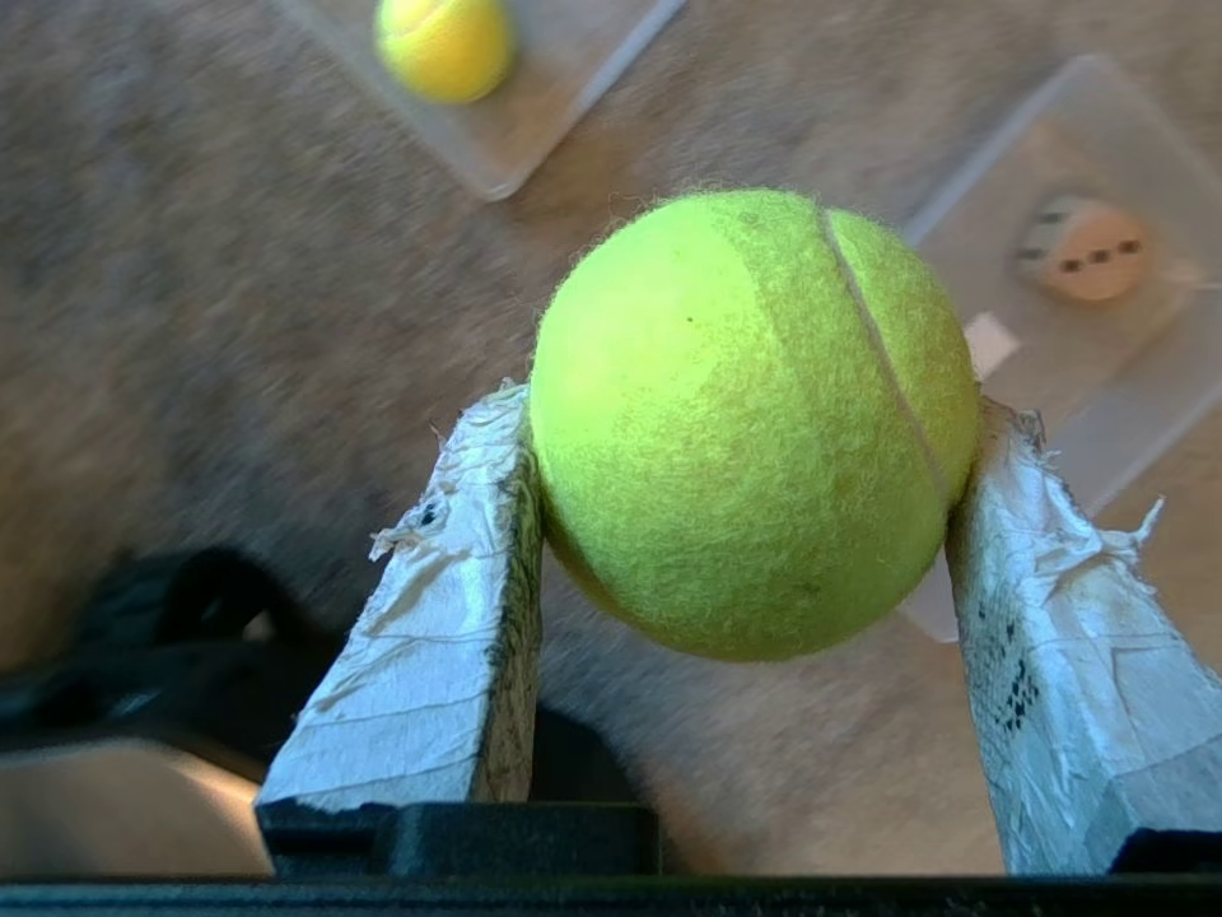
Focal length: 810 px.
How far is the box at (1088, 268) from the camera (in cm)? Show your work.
Physical size ≈ 18.4 cm
Edges: (981, 148), (1211, 406)
Apparent size = √((1211 - 981)² + (406 - 148)²) = 346 px
Distance = focal length × physical size / apparent size = 810 × 18.4 / 346 = 43.1 cm
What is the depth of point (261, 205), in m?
0.48
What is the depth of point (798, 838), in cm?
60.0
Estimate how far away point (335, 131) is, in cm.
46.7
